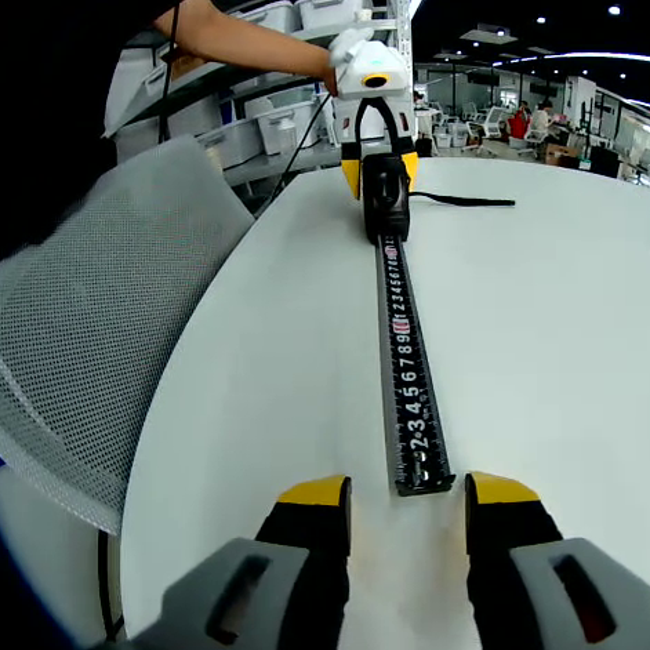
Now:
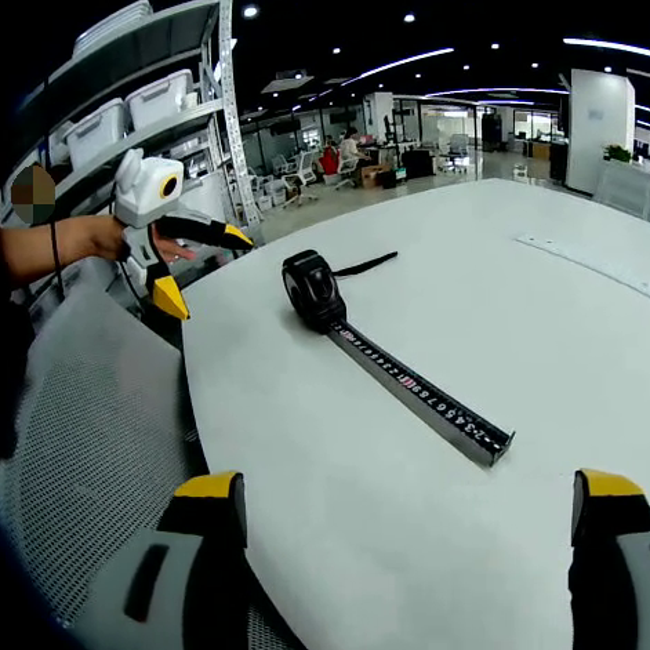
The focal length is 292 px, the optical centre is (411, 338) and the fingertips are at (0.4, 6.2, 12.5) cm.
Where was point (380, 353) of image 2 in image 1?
[404, 283]
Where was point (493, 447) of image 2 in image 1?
[417, 473]
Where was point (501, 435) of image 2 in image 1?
[442, 465]
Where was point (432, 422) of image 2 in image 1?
[385, 388]
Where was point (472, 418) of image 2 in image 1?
[429, 416]
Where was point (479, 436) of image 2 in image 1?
[416, 445]
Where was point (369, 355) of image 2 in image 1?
[390, 278]
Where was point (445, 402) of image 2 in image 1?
[418, 372]
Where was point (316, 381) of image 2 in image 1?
[327, 284]
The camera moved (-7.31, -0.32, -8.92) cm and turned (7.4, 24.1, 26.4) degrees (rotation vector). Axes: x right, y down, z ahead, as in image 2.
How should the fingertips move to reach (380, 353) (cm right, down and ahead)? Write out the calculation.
Match in image 1: (404, 283)
Lens distortion: small
With the camera's turn undone = (404, 283) rotated by (-7.4, -24.1, -26.4) degrees = (259, 356)
Disparity in x = 259 - 380 = -121 px
Pixels from centre = 259 - 411 = -152 px
Depth = (focal length · move right - pixels from centre · move ahead) / disparity = (292 · (-7.31) - (-152) · (-8.92)) / (-121) = (-2134.52 - 1355.84) / (-121) = -3490.36 / (-121) = 28.8 cm
Right of the camera = (x - centre x) · depth / focal length = (380 - 411) · 28.8 / 292 = -3.1 cm
Down from the camera = (y - centre y) · depth / focal length = (353 - 338) · 28.8 / 292 = 1.5 cm
Offset = (right, down, depth) - fingertips = (-3.1, 1.5, 28.8) - (0.4, 6.2, 12.5) = (-3.5, -4.7, 16.3) cm
Would closing now pinch that exact spot? no
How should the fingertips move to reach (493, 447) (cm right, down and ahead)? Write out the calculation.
Match in image 1: (417, 473)
Lens distortion: small
With the camera's turn undone = (417, 473) rotated by (-7.4, -24.1, -26.4) degrees = (367, 538)
Disparity in x = 367 - 493 = -126 px
Pixels from centre = 367 - 411 = -44 px
Depth = (focal length · move right - pixels from centre · move ahead) / disparity = (292 · (-7.31) - (-44) · (-8.92)) / (-126) = (-2134.52 - 392.48) / (-126) = -2527 / (-126) = 20.1 cm
Right of the camera ≈ 6.1 cm
Down from the camera ≈ 8.0 cm
Offset = (right, down, depth) - fingertips = (6.1, 8.0, 20.1) - (0.4, 6.2, 12.5) = (5.7, 1.8, 7.6) cm
Would closing now pinch that exact spot? no
